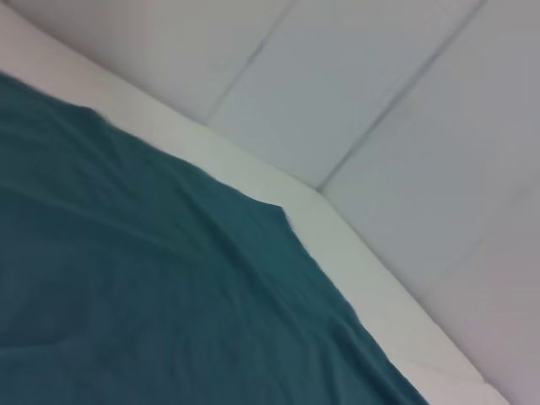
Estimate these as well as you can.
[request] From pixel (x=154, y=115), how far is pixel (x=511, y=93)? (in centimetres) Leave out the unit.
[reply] 68.9
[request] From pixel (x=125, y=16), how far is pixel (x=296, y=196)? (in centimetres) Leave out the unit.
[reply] 46.6
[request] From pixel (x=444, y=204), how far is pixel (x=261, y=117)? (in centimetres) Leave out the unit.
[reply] 41.3
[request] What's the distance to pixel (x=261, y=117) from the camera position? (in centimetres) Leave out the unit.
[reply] 108.2
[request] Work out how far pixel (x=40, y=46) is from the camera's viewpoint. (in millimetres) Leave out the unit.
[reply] 738
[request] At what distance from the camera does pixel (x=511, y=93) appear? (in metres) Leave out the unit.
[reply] 1.017
